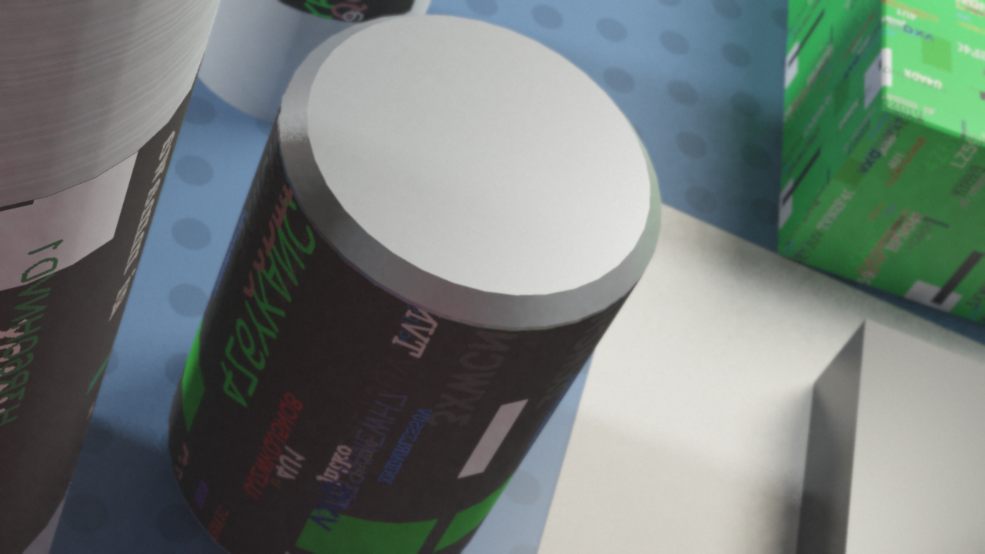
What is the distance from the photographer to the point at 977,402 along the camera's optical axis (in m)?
0.47

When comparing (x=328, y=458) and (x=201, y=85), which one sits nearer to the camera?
(x=328, y=458)

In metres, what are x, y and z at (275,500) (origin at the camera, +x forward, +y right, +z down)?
(0.379, -0.043, 0.045)

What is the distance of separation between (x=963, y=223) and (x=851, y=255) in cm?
3.1

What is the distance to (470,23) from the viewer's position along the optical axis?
36.5 cm

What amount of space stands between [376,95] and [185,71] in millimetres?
89

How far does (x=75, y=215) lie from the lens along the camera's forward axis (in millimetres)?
259

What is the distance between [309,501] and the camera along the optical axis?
375 mm

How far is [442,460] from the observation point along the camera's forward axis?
0.36 m

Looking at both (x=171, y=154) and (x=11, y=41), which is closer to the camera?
(x=11, y=41)

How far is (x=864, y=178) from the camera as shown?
1.600ft

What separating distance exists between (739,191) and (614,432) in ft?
0.32

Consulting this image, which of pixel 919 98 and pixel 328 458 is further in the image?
pixel 919 98

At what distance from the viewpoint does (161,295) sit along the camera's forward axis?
1.442ft

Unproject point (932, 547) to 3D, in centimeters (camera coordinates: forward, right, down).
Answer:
(43.2, 10.0, 6.2)

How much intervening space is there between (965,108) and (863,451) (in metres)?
0.10

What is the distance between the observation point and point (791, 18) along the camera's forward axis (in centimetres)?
57.3
